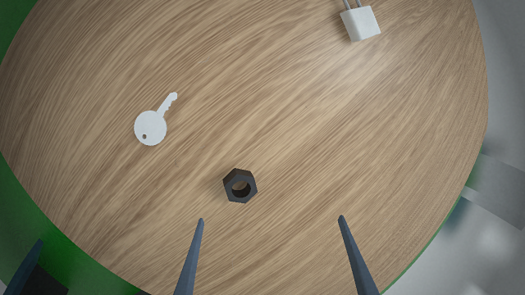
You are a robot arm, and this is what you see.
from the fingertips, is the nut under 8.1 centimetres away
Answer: yes
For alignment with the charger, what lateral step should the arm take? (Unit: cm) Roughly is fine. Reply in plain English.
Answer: Measured left/right from the fingertips, the charger sits 9 centimetres right.
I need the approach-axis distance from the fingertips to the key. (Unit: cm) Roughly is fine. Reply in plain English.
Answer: The forward offset of the key from the gripper's fingertips along the gripper's pointing direction is 5 centimetres.
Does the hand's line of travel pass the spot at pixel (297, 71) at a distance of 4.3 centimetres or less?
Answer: no
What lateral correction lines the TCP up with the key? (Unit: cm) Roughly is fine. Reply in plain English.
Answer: To be in line with the key, the fingertips should slide 9 centimetres left.
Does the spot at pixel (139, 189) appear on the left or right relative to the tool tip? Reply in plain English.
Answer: To bring the tool in line with the spot at pixel (139, 189), nudge it left.
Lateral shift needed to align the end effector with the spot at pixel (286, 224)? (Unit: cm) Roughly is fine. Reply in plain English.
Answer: To line the gripper up with the spot at pixel (286, 224), it needs to move 2 centimetres right.
